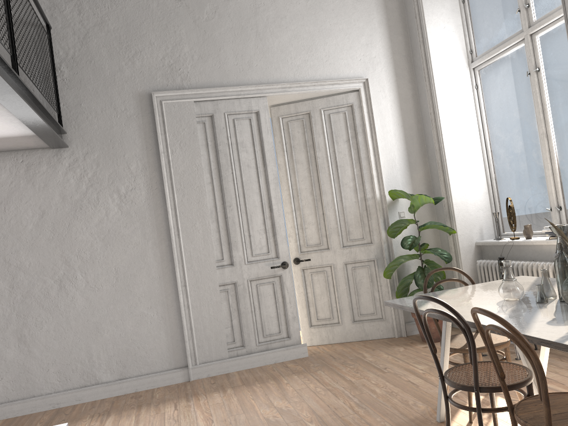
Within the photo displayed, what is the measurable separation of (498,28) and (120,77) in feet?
12.7

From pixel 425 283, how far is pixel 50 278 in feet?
11.3

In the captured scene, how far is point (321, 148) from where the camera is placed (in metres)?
5.63

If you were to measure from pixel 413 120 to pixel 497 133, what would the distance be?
0.93 metres

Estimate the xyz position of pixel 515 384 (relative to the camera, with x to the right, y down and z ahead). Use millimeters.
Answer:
(1120, 809, 2385)

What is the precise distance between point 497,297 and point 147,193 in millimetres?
3412

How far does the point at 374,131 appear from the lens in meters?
5.53

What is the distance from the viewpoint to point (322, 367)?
4.72 m

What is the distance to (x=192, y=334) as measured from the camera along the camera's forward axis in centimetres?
495

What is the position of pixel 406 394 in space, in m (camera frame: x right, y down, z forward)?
(0.92, 1.33, 3.69)

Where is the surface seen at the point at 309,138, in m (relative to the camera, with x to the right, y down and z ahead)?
(0.29, -0.90, 5.68)

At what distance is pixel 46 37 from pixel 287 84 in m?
2.43

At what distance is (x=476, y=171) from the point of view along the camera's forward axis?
5.43 meters

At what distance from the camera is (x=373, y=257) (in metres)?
5.53

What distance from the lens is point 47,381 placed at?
4625mm

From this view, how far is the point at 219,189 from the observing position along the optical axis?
5159mm

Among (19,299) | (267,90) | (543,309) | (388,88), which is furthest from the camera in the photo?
(388,88)

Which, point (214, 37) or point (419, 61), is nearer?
point (214, 37)

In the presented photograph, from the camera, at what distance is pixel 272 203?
17.3 ft

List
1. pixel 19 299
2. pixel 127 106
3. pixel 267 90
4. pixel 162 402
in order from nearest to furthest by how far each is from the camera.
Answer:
pixel 162 402, pixel 19 299, pixel 127 106, pixel 267 90

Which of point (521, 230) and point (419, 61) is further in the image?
point (419, 61)

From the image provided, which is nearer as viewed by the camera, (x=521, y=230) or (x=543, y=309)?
(x=543, y=309)

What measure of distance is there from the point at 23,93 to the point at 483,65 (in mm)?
4454
